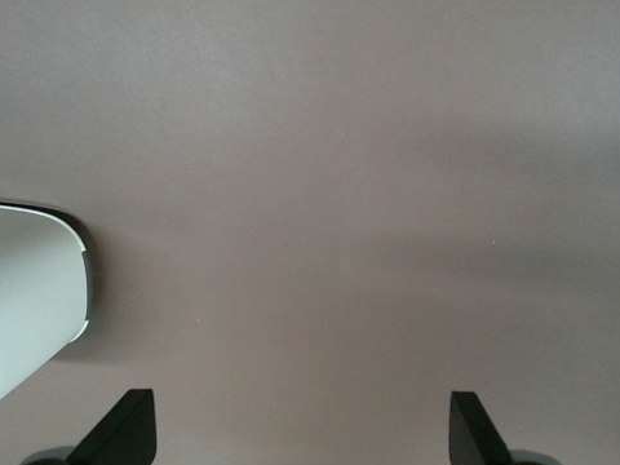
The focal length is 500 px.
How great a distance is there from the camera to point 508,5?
0.404 meters

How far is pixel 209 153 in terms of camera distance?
17.97 inches

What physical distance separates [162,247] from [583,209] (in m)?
0.393

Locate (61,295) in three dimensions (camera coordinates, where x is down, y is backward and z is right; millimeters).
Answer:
(54, -438, -213)

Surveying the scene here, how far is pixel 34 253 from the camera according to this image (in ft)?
1.358

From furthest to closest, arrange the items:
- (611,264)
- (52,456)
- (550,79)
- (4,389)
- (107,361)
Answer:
(107,361) → (611,264) → (550,79) → (4,389) → (52,456)

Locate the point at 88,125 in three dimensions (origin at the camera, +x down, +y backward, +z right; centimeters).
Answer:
(-9.6, -45.9, -19.9)

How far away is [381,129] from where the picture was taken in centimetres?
43.9

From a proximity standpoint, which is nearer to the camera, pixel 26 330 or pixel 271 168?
pixel 26 330

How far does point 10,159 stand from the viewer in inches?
18.62

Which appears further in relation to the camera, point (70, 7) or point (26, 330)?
point (70, 7)

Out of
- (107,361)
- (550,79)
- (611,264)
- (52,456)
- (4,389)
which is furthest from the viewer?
(107,361)

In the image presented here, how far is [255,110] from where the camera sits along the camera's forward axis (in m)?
0.443

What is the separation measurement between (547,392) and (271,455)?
0.962ft

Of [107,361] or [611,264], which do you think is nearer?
[611,264]

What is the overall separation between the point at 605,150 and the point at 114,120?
1.435 feet

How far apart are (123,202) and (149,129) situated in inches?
2.88

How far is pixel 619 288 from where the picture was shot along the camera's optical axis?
1.503 ft

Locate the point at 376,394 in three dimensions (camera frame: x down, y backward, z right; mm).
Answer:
(165, -507, 68)

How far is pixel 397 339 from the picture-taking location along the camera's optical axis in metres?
0.489

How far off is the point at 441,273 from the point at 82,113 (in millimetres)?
359

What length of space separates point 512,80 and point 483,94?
0.026 metres

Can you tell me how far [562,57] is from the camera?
411 mm
